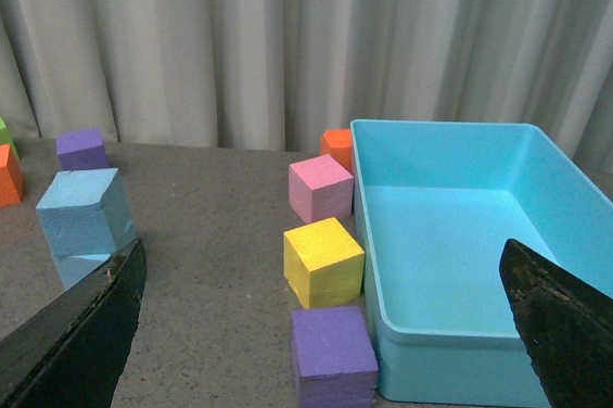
- The purple cube located at 335,365, left or right of the fingertips, and how much? (Unit: centimeters)
- 3.2 centimeters right
- To aim at the purple cube located at 335,365, must I shift up or down in what my camera sees?
- Down
- Ignoring left-right and up-down, how far ahead of the fingers along the gripper's pointing direction is the purple cube located at 335,365? (Unit: centimeters)
- Approx. 11.7 centimeters
